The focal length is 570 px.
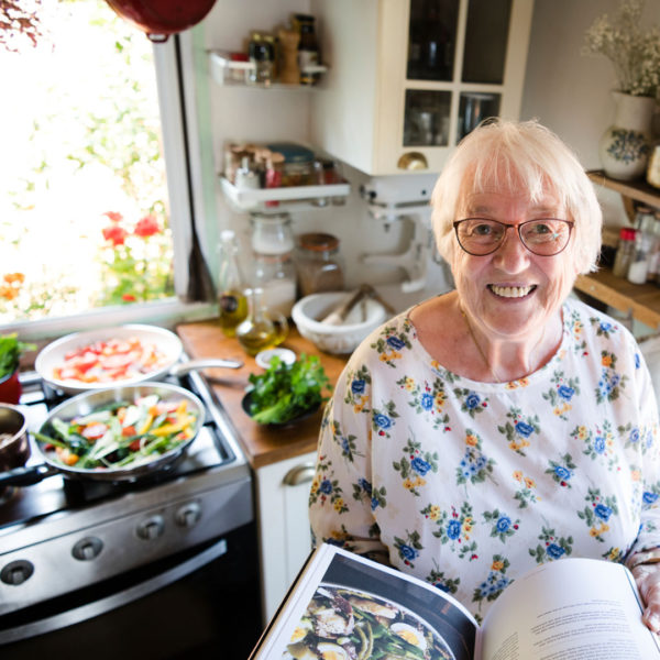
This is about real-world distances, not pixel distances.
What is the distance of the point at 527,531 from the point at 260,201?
1063mm

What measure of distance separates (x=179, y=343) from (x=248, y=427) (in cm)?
40

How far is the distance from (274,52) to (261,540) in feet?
4.05

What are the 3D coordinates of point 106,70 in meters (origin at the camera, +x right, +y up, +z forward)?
(-0.59, 0.68, 1.50)

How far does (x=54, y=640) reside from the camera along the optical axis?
115cm

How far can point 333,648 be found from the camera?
1.92 feet

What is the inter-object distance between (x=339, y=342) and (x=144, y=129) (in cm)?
81

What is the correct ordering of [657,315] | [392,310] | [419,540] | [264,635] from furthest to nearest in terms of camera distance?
1. [392,310]
2. [657,315]
3. [419,540]
4. [264,635]

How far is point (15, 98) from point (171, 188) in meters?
0.43

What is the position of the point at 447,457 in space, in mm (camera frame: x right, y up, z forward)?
(178, -193, 868)

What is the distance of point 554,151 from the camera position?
0.81m

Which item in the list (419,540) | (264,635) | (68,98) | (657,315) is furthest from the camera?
(68,98)

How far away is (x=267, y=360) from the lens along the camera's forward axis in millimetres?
1562

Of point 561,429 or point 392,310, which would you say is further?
point 392,310

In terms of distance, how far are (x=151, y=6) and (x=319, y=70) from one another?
532 mm

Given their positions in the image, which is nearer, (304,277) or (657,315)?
(657,315)

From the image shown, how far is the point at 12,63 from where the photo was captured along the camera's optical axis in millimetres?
1404

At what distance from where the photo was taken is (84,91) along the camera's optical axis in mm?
1501

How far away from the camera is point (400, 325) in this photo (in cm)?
91

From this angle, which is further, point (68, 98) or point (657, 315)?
point (68, 98)

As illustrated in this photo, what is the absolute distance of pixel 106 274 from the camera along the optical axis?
1717 millimetres

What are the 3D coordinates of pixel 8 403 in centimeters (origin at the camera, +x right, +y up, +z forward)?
(-77, -18, 137)

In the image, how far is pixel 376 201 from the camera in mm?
1616
